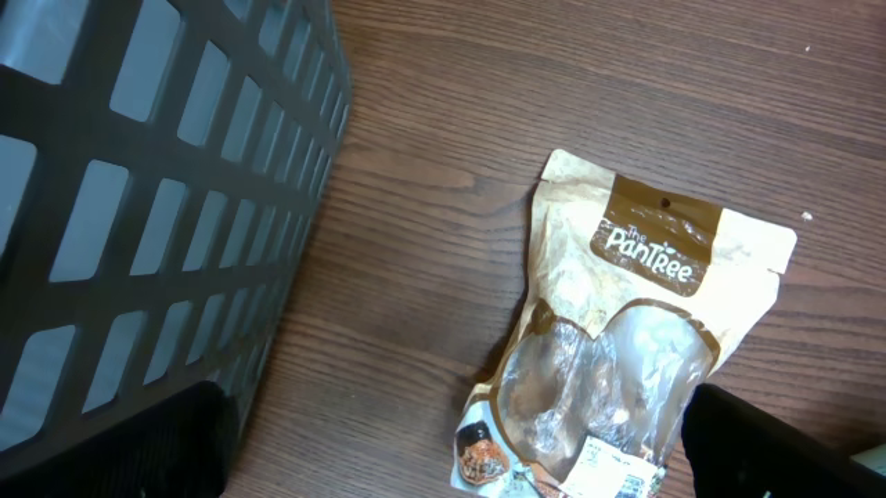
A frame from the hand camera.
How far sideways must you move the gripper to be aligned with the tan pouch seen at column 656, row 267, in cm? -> 13.0 right
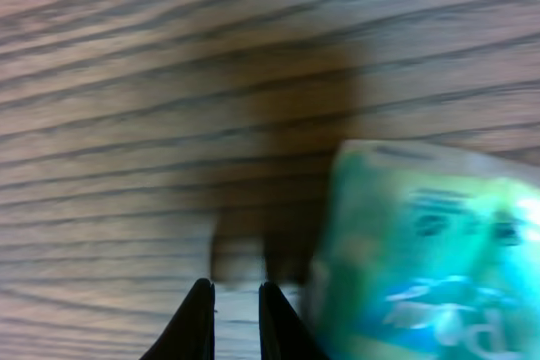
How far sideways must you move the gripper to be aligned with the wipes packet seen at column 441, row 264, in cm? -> 4.3 right
